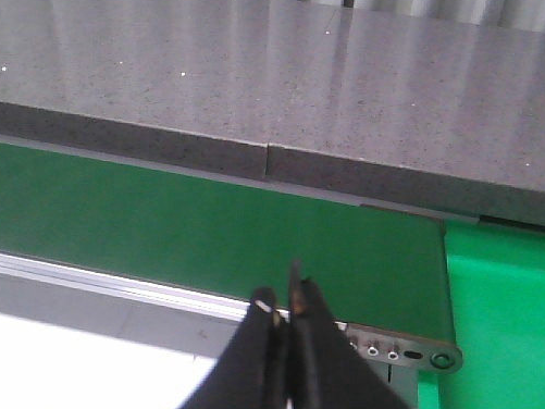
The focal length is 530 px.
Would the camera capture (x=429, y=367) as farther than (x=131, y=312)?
No

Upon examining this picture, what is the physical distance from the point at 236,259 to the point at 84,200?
0.15m

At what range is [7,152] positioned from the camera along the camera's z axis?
0.53m

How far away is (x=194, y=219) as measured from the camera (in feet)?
1.54

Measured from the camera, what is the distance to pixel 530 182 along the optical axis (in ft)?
1.70

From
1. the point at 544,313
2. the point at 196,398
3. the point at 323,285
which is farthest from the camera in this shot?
the point at 544,313

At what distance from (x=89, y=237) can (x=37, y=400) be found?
0.403 ft

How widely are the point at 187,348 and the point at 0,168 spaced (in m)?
0.25

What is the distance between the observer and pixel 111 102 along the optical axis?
59.4 centimetres

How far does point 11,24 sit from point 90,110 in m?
0.33

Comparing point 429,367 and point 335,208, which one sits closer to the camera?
point 429,367

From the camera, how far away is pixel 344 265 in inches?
17.13

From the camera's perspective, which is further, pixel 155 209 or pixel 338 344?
pixel 155 209

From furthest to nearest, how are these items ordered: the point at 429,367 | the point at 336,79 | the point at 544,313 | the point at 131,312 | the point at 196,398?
the point at 336,79 > the point at 544,313 > the point at 131,312 > the point at 429,367 > the point at 196,398

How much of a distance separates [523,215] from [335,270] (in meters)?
0.22

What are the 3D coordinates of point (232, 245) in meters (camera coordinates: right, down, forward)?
(-0.033, 0.034, 0.445)

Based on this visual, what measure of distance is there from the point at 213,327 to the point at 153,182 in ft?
0.49

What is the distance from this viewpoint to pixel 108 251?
1.396 feet

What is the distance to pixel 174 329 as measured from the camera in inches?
18.15

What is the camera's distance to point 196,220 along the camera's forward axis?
1.535 feet

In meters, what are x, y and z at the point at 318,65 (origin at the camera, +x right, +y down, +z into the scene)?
(0.065, -0.197, 0.751)

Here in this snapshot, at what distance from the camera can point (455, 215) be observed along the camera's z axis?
21.76 inches

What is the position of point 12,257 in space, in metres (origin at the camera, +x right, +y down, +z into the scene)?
(-0.198, 0.040, 0.415)
